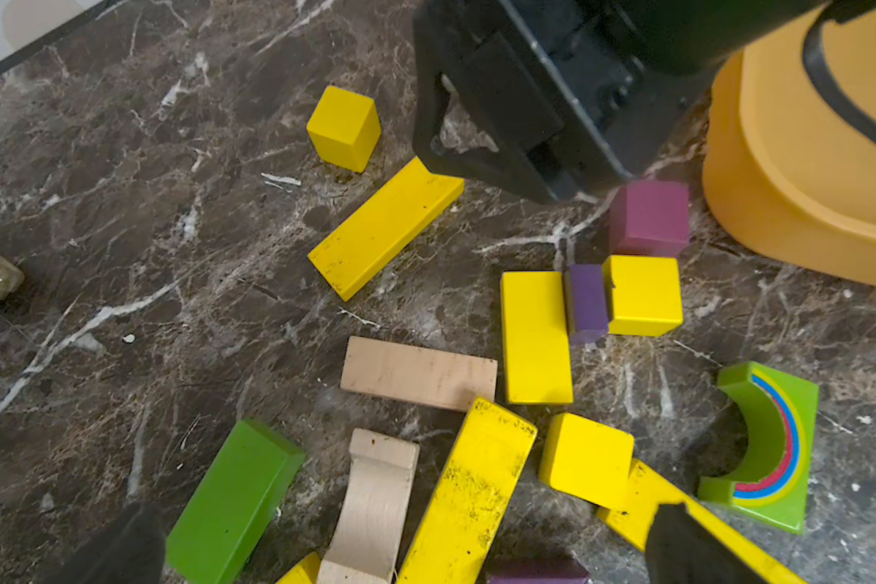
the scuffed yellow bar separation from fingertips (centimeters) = 13
